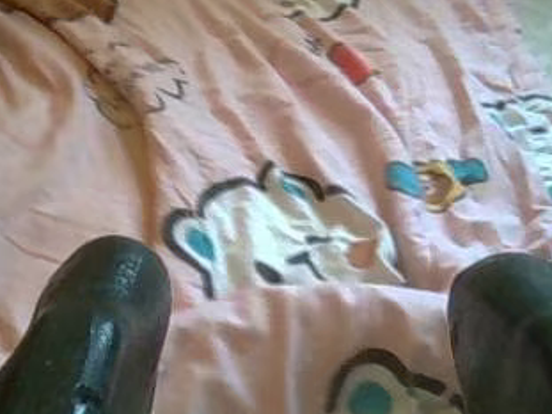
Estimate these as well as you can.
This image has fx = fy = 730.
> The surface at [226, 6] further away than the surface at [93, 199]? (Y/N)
Y
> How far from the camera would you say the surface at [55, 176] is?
53.6cm
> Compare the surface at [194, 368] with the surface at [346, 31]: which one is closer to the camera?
the surface at [194, 368]
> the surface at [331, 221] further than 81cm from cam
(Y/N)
N
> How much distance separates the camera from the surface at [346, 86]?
72.4cm
